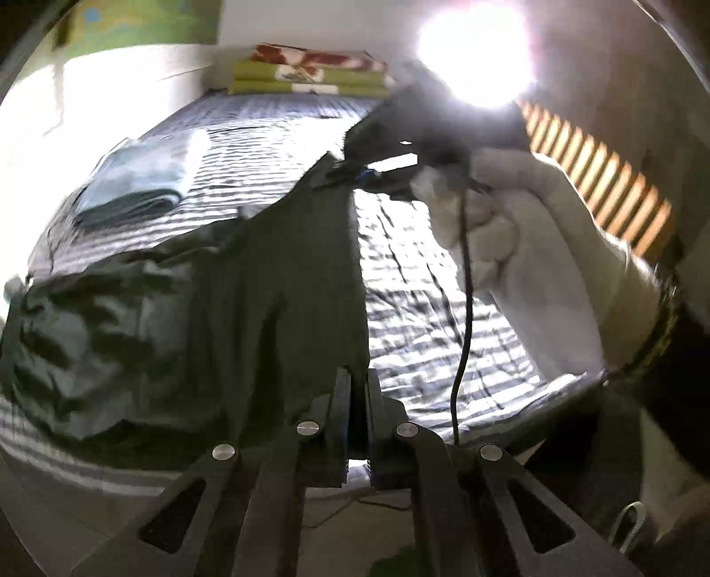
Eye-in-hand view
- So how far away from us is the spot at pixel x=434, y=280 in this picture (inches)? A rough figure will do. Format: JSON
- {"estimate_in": 13}
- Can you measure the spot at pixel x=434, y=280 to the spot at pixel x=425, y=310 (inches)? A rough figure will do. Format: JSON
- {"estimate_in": 2}
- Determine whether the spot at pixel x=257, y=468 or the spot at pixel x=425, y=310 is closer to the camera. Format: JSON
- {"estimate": "spot at pixel x=257, y=468"}
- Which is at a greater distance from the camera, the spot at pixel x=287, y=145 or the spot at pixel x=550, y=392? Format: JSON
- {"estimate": "spot at pixel x=287, y=145"}
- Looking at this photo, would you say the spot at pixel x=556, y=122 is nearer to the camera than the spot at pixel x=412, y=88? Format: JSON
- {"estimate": false}
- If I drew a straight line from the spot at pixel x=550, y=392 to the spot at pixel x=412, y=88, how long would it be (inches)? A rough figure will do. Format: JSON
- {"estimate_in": 13}
